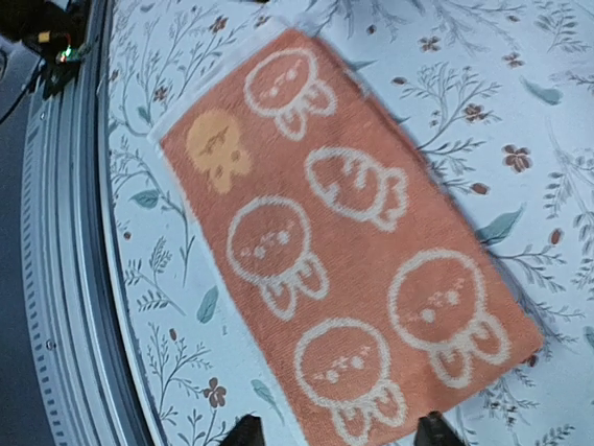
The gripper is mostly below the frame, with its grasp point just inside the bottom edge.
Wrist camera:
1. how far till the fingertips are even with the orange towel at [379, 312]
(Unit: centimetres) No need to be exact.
Roughly 8 cm ahead of the tips.
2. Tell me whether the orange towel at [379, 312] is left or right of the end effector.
Looks like right.
